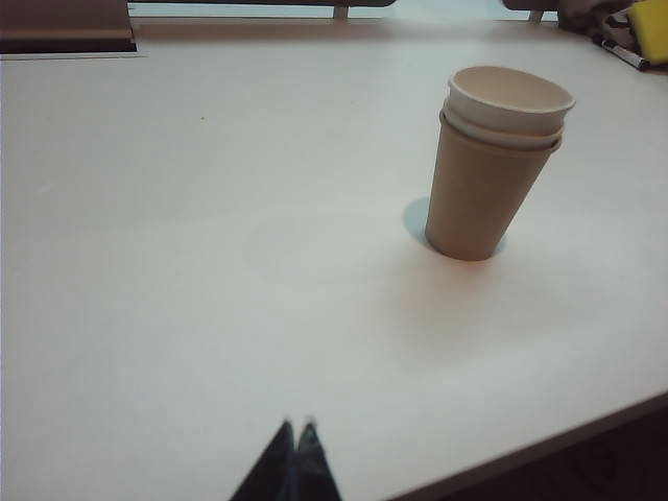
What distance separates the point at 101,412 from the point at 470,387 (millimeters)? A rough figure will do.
About 186 mm
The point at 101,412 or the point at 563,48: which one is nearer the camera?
The point at 101,412
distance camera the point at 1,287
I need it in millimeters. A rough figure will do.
About 275 mm
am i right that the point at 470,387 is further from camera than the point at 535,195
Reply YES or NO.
NO
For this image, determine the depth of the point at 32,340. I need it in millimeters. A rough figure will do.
About 250 mm
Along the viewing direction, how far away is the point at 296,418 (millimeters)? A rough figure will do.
About 233 mm
